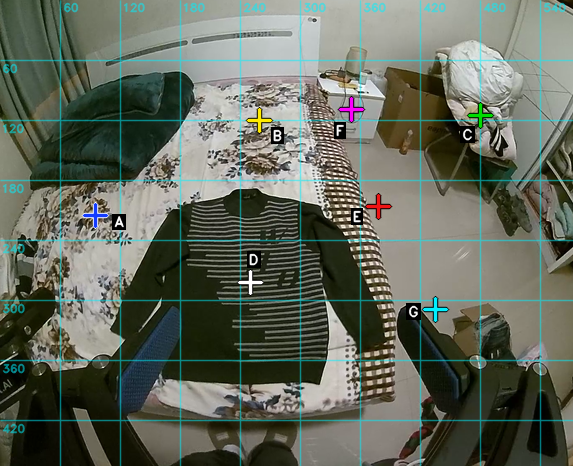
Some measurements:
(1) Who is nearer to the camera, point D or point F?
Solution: Of point D and point F, the shallower in depth is point D.
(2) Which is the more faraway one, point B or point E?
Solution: Between point E and point B, the one that lies farther from the camera is point E.
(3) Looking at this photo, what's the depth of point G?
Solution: The range from the camera to point G is 1060 mm.
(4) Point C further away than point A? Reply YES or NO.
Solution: YES
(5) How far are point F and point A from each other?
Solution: Taking depth into account, point F and point A are 1494 mm apart.
